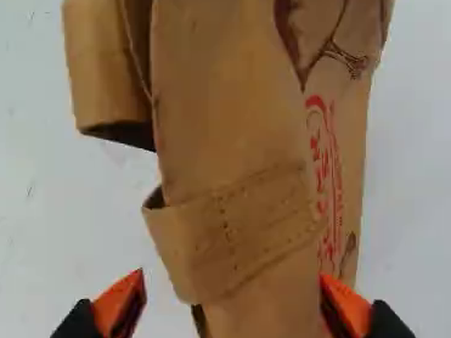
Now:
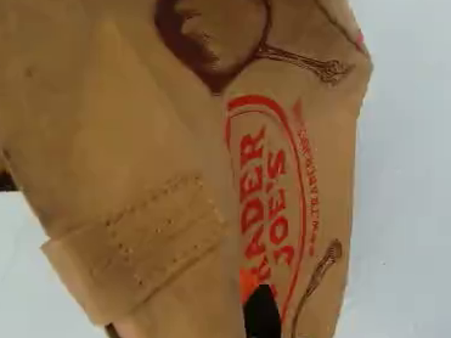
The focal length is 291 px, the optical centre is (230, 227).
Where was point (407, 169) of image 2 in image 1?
[411, 171]
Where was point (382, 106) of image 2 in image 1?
[385, 107]
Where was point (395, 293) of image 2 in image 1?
[398, 298]
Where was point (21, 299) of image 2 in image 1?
[17, 303]
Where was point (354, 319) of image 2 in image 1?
hidden
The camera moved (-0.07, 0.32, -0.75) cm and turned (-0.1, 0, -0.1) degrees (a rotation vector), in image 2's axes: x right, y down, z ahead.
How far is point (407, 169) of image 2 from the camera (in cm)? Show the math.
Same point in image 1: (411, 171)
Lens distortion: small
Corrected for the turn = (411, 171) rotated by (0.1, 0, 0.1) degrees = (411, 171)
Shift in x = 411 - 407 = 4 px, too small to triangulate
Estimated depth ≈ 32.8 cm
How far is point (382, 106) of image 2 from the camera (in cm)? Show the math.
Same point in image 1: (385, 107)
Lens distortion: small
Corrected for the turn = (385, 107) rotated by (0.1, 0, 0.1) degrees = (385, 107)
Shift in x = 385 - 382 = 3 px, too small to triangulate
Estimated depth ≈ 31.3 cm
